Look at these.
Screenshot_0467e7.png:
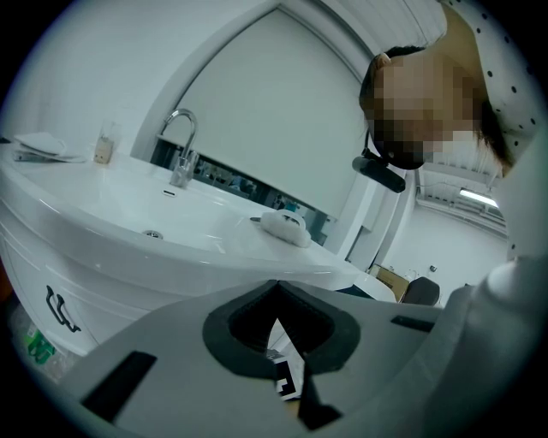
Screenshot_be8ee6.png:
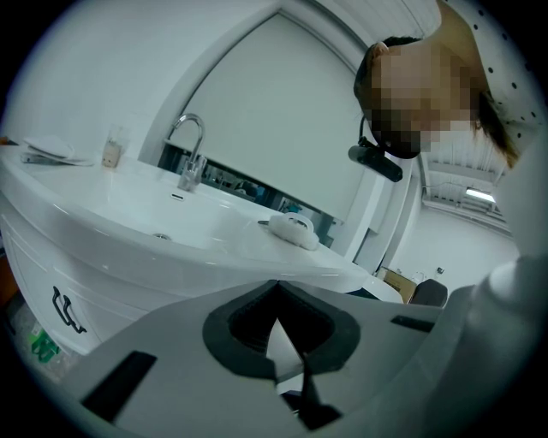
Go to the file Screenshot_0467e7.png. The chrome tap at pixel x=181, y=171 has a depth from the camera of 39cm.
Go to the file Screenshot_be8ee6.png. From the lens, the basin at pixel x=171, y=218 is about 40cm away.
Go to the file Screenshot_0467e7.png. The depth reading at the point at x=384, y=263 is 214cm.
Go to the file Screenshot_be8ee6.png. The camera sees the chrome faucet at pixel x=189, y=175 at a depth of 41cm.
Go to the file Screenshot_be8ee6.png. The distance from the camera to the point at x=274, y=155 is 77cm.
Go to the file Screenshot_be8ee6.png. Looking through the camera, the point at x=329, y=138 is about 87cm away.
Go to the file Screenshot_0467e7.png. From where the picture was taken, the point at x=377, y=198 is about 155cm away.
